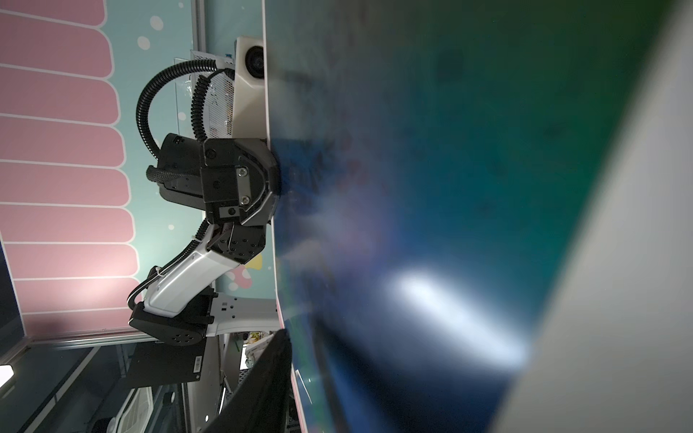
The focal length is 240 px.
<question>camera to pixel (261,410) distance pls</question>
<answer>About 6.3 centimeters.</answer>
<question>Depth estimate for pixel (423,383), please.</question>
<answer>About 5.5 centimeters.</answer>
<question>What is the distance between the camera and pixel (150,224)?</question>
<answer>About 71.7 centimeters.</answer>
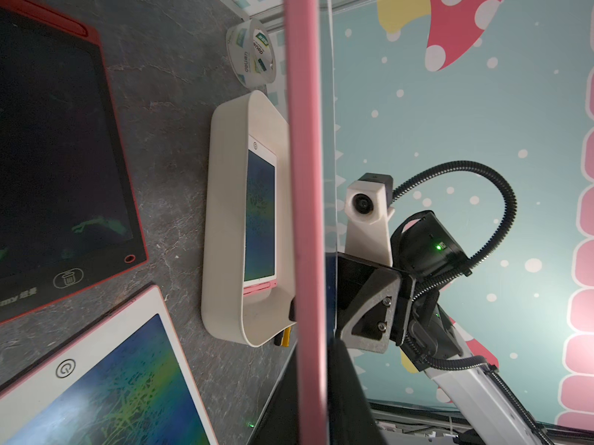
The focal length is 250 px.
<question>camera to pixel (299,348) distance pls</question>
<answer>About 6.2 centimeters.</answer>
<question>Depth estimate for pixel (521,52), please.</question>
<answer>About 45.2 centimeters.</answer>
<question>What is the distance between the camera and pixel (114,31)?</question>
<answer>About 26.3 centimeters.</answer>
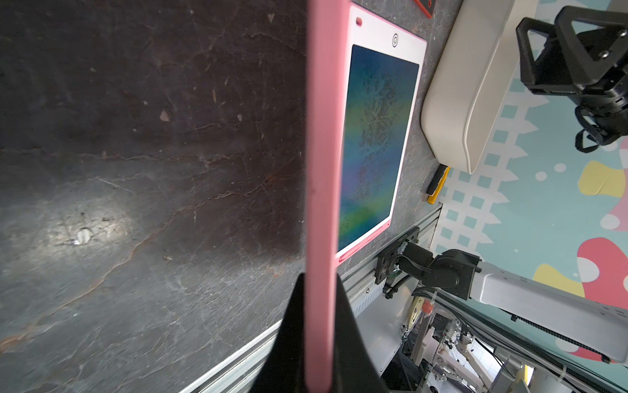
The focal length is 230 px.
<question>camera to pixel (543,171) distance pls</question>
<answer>About 58.7 centimeters.</answer>
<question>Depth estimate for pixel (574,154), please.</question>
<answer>About 54.7 centimeters.</answer>
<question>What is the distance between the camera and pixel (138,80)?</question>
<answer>About 11.8 centimeters.</answer>
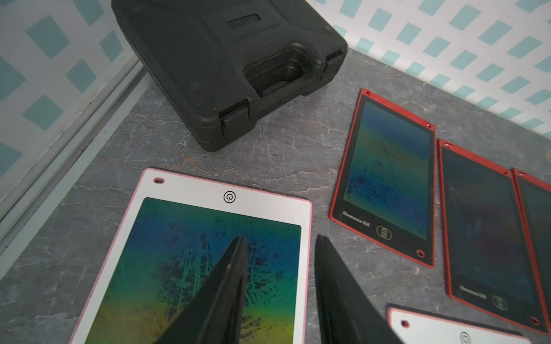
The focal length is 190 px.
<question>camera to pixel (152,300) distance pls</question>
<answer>About 17.1 centimeters.</answer>
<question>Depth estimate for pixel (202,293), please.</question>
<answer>About 6.1 centimeters.</answer>
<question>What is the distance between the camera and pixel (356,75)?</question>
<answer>About 40.3 centimeters.</answer>
